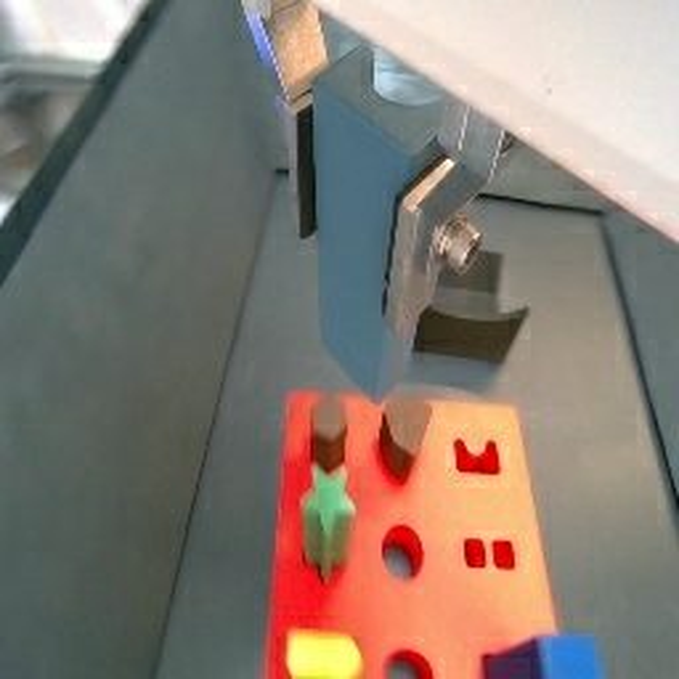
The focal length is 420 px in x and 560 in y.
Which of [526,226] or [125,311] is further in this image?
[526,226]

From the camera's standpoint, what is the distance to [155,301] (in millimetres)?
426

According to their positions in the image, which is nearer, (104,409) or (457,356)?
(104,409)

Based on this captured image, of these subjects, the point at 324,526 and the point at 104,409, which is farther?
the point at 104,409

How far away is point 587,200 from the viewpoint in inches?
24.37

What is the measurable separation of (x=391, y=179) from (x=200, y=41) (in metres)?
0.55

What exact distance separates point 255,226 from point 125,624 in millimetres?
382

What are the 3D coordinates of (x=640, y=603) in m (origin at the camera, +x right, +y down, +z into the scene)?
(0.288, 0.183, 0.384)

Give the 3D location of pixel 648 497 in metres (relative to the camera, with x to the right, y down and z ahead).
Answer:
(0.330, 0.121, 0.428)

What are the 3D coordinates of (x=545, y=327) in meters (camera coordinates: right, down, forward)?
(0.271, -0.014, 0.523)

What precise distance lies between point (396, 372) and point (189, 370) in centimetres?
31.0

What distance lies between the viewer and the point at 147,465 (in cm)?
38.3

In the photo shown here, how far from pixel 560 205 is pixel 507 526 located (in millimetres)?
426

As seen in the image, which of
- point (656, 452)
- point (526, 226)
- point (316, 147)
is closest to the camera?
point (316, 147)

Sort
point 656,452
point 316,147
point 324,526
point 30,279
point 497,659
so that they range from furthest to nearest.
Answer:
point 656,452, point 30,279, point 497,659, point 324,526, point 316,147

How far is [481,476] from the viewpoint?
1.258ft

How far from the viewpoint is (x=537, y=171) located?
640 mm

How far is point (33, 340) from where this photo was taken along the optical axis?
33.3 cm

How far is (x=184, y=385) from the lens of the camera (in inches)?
16.96

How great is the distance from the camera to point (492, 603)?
0.34m

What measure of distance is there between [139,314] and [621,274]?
0.61 metres

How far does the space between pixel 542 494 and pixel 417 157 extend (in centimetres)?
40.2

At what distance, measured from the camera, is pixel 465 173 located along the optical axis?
0.11 meters
